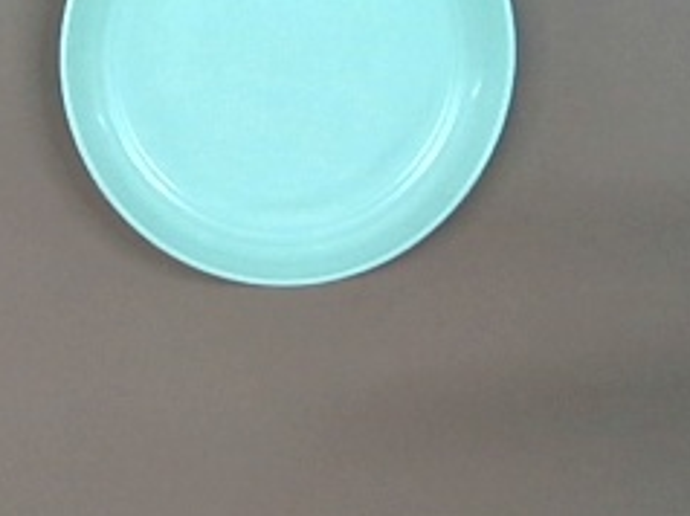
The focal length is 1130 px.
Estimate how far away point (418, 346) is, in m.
0.558
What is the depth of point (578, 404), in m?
0.567
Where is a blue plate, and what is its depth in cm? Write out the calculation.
Pixel: (291, 44)
Opposite edges: (62, 55), (514, 55)
Size in pixels = 514 - 62 = 452 px
Real size ≈ 19.8 cm
Depth = focal length * real size / size in pixels = 1130 * 19.8 / 452 = 49.5 cm
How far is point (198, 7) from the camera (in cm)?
50.4
